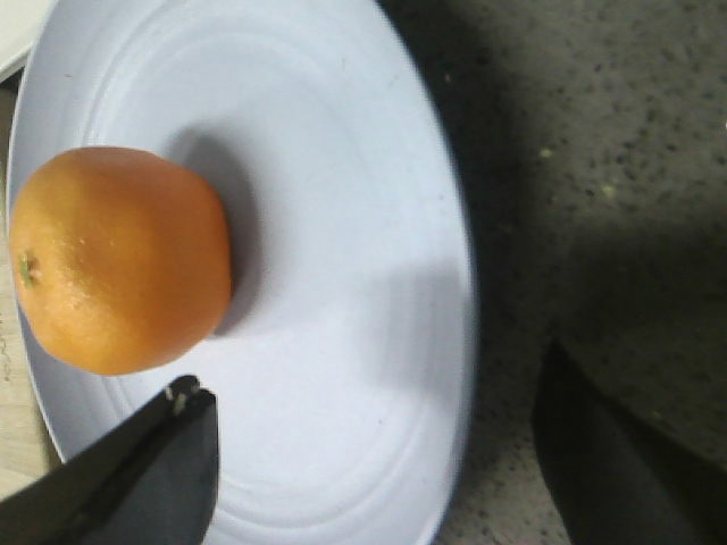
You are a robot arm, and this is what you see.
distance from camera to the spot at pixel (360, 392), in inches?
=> About 6.8in
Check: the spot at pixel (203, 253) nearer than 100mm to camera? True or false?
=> False
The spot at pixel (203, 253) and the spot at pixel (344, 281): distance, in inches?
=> About 1.8in
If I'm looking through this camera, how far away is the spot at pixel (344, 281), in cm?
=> About 17.3cm
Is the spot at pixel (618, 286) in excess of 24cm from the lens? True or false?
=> False
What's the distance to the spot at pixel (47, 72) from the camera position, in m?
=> About 0.224m
